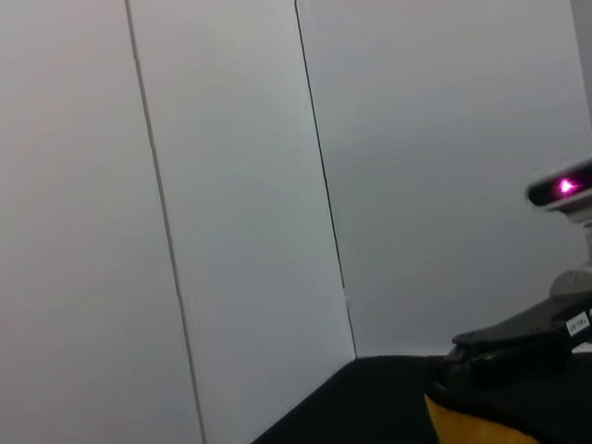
direct distance the surface at x=391, y=92–the surface at x=252, y=324: 40.5 cm
nearer item, the surface at x=315, y=84 vs the surface at x=252, y=324: The surface at x=252, y=324
the surface at x=359, y=413 camera range: 69.1 cm
greater camera distance (the surface at x=391, y=92, the surface at x=90, y=251): The surface at x=391, y=92
depth to the surface at x=101, y=371: 47.7 cm
